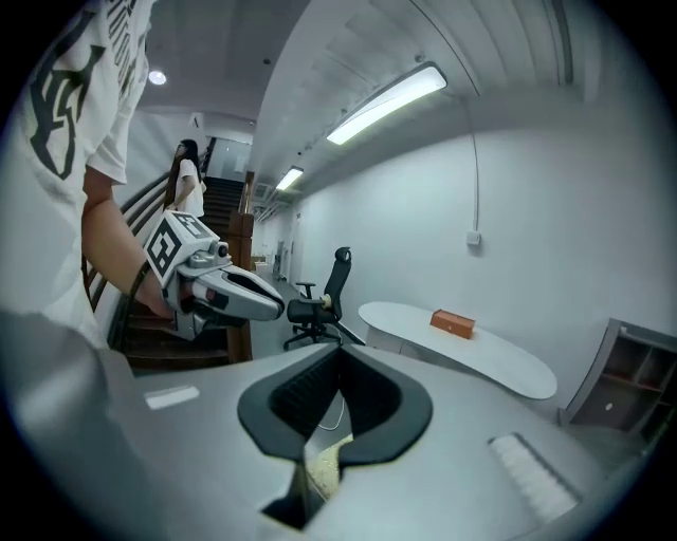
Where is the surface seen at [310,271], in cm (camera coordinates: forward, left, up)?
(354.6, 65.5, -8.6)

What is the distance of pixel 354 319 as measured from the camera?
7.172ft

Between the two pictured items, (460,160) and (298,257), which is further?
(298,257)

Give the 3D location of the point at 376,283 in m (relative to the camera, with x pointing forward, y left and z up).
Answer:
(1.891, -0.439, -0.199)

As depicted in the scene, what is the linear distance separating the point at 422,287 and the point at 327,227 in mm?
2112

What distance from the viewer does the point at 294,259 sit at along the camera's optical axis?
450.2cm

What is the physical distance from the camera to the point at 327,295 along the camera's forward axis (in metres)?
2.058

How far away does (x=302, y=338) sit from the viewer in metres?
1.915

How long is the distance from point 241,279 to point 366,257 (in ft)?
6.251

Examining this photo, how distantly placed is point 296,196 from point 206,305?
5232 mm

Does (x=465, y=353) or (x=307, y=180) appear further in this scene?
(x=307, y=180)

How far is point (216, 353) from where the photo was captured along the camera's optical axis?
1220mm

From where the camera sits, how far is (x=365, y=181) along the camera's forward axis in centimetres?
210.4

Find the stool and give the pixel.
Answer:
(323, 465)

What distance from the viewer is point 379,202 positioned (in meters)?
1.885

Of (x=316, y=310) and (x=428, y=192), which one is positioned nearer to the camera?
(x=428, y=192)

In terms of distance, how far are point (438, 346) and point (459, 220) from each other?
3.241ft

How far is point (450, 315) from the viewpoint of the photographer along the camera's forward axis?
99.1cm
